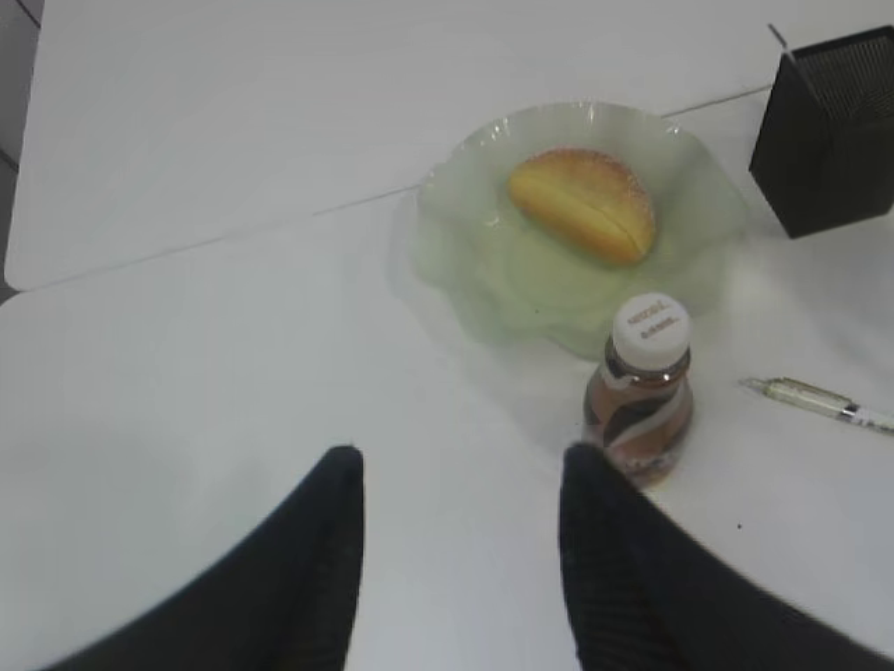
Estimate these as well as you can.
Query: If you put the pale green plate near (513, 280) next to the bread on a table, which would be longer? Return JSON.
Result: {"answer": "pale green plate"}
Query: The location of the bread near (581, 195): how do I move the pale green plate near (513, 280) there, using the camera's left/right, up/down and forward/back? Give it in millimeters. Count left and up and forward as positive. Return JSON.
Result: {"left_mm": -42, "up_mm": 55, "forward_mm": -40}
